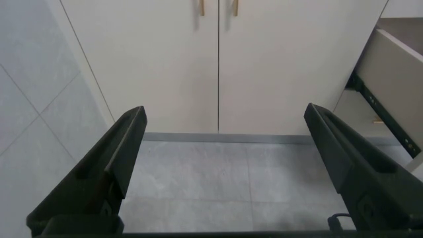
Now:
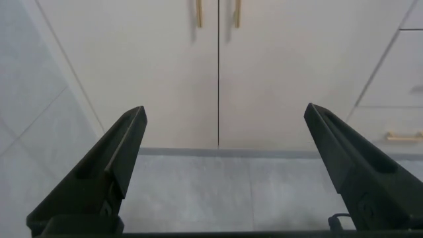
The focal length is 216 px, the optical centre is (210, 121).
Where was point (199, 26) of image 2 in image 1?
[202, 14]
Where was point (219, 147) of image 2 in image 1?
[219, 132]
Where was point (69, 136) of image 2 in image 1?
[81, 118]
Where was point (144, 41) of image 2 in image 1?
[151, 29]
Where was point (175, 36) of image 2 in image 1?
[179, 24]
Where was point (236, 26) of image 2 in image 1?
[235, 15]
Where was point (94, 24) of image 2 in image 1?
[106, 13]
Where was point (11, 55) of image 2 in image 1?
[34, 40]
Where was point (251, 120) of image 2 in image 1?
[248, 105]
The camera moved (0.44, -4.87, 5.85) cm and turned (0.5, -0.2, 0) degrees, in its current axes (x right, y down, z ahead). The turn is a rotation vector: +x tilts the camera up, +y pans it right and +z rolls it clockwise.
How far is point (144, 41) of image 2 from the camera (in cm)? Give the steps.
In image 1: (151, 29)
Lens distortion: small
Corrected for the turn = (151, 29) rotated by (-0.5, 0.2, 0) degrees = (152, 31)
Disparity in y = 31 - 41 = -10 px
Pixels from centre = 31 - 121 = -90 px
Depth = (focal length * move down - pixels from centre * move ahead) / disparity = (216 * (-4.87) - (-90) * 5.85) / (-10) = (-1051.92 - (-526.5)) / (-10) = -525.42 / (-10) = 52.5 cm
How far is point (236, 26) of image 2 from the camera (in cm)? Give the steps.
In image 1: (235, 15)
Lens distortion: small
Corrected for the turn = (235, 15) rotated by (-0.5, 0.2, 0) degrees = (236, 17)
Disparity in y = 17 - 26 = -9 px, too small to triangulate
Depth by eye ≈ 48.4 cm
